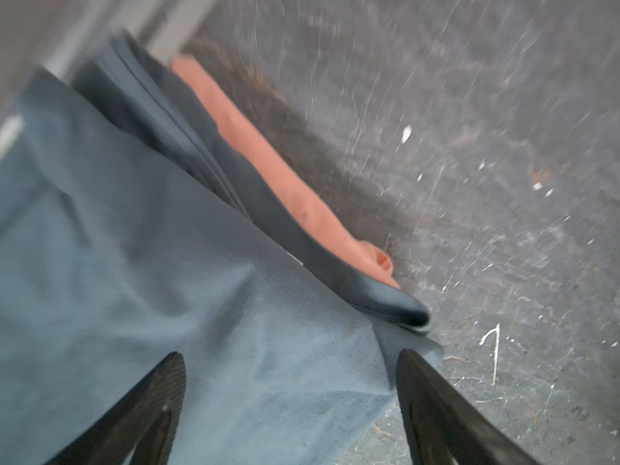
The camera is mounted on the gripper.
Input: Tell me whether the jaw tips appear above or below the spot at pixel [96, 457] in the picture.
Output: above
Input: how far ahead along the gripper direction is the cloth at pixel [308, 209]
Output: around 8.3 cm
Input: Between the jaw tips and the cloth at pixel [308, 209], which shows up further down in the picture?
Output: the jaw tips
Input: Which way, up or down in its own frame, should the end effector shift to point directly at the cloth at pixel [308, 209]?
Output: up
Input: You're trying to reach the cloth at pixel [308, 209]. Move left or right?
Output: right
